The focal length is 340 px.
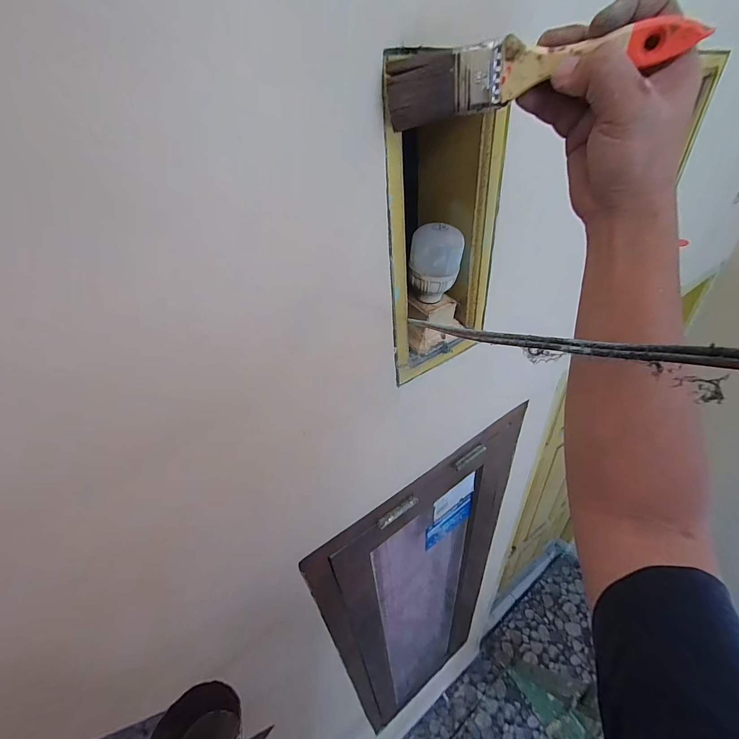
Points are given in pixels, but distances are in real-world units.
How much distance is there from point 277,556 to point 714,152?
4.940 ft

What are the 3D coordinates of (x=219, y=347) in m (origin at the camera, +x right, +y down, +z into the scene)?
(-0.211, -0.031, 0.474)

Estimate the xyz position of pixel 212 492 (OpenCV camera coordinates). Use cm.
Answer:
(-22.8, 17.9, 48.9)

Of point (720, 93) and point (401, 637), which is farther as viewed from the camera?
point (401, 637)

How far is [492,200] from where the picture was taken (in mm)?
368

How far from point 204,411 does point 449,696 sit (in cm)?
211.9

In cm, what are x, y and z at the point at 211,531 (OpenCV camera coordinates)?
(-22.7, 23.3, 48.4)

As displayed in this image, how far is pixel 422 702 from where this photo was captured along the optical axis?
5.556 feet

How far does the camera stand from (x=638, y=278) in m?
0.224

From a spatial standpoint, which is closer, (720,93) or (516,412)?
(516,412)

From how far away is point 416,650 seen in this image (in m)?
1.795

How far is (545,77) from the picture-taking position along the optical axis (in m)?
0.215

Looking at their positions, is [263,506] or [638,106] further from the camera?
[263,506]

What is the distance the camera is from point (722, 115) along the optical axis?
93.4 centimetres

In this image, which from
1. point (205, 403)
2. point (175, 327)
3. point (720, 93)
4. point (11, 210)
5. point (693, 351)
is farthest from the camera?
point (720, 93)

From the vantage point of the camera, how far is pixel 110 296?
335 millimetres

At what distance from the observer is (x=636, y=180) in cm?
21.1

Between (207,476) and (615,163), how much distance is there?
552 mm

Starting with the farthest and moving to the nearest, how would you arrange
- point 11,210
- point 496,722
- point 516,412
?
point 496,722
point 516,412
point 11,210

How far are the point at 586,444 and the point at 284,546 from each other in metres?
0.480

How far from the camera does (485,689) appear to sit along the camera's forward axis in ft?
5.708

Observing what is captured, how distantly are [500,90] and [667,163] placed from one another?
11.3 centimetres

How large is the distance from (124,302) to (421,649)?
2.191m
